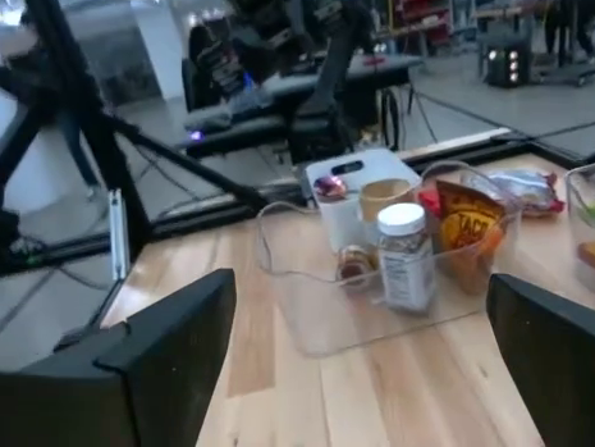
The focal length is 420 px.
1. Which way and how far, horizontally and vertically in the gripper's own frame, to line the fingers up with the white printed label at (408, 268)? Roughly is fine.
You'd move 6 cm to the right and 12 cm down.
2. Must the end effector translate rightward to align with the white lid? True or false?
true
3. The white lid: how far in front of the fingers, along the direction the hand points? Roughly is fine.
Still 28 cm.
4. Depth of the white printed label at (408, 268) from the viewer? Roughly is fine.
About 38 cm.
